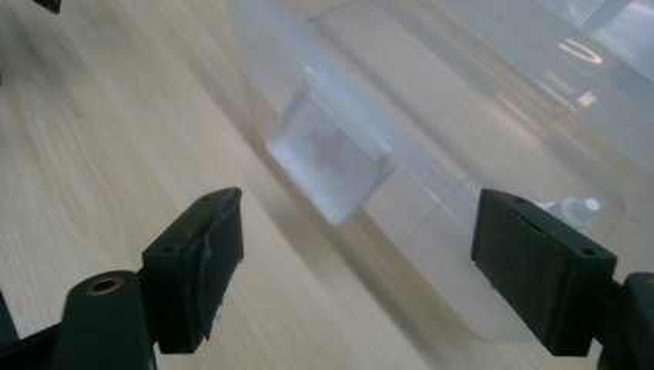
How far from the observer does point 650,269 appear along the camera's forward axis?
0.790 feet

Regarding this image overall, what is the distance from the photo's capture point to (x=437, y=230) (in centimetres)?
18.1

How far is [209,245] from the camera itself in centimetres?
7.5

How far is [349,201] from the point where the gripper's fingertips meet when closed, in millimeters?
64

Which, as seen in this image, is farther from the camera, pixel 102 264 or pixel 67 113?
pixel 67 113

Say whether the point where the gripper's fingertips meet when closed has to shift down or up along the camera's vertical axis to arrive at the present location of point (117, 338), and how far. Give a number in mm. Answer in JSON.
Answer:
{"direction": "down", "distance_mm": 17}

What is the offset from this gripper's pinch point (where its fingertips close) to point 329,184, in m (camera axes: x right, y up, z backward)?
(-0.007, 0.007, -0.072)

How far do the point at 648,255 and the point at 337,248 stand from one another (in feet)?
0.756

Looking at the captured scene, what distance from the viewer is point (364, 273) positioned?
22.5cm

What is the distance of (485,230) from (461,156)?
0.624ft

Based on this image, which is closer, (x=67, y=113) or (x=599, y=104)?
(x=67, y=113)

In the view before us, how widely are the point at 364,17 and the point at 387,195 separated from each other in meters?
0.206

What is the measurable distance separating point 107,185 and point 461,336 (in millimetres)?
263

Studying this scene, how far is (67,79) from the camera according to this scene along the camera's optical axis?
274mm

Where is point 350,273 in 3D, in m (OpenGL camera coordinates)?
(0.016, -0.059, -0.224)

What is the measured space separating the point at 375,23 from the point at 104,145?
263 millimetres

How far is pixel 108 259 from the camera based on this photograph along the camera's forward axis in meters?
0.217

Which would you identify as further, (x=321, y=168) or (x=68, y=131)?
(x=68, y=131)

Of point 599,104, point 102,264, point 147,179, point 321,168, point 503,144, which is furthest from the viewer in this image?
point 599,104

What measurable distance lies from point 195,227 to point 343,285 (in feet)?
0.528

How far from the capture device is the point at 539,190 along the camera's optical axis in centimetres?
26.2

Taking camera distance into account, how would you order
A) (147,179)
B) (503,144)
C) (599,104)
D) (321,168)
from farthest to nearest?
(599,104) → (503,144) → (147,179) → (321,168)

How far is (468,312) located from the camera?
0.717ft

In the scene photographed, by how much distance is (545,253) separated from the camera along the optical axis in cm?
7.3

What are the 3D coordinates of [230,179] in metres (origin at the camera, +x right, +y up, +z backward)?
(-0.070, 0.004, -0.247)

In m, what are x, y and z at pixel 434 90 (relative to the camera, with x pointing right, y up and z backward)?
(0.096, 0.084, -0.297)

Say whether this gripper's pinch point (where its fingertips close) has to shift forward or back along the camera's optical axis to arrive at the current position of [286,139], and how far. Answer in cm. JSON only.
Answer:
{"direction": "forward", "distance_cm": 8.6}
